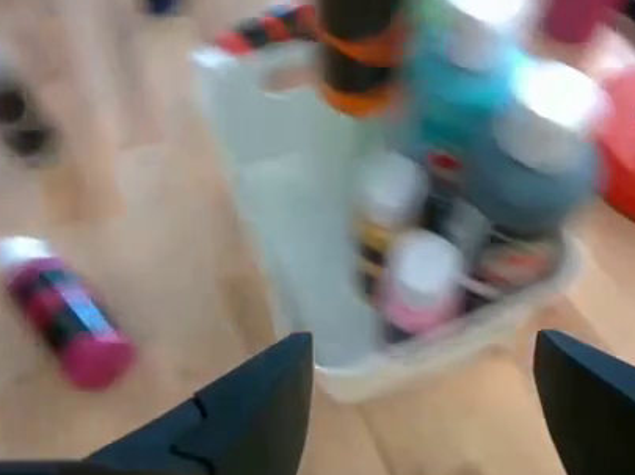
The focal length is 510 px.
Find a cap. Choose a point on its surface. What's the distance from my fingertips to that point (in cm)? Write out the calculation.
Where the fingertips would meet: pixel (437, 356), depth ≈ 10.9 cm
Cap: pixel (544, 124), depth ≈ 16.0 cm
Ahead = object depth − fingertip depth = 16.0 − 10.9 = 5.1 cm
Right of the fingertips ≈ 3.9 cm
Down from the fingertips ≈ -6.4 cm
Distance = √(ahead² + right² + down²) = √(5.1² + 3.9² + (-6.4)²) = 9.1 cm
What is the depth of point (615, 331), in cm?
30.1
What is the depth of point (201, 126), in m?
0.370
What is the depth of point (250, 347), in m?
0.288
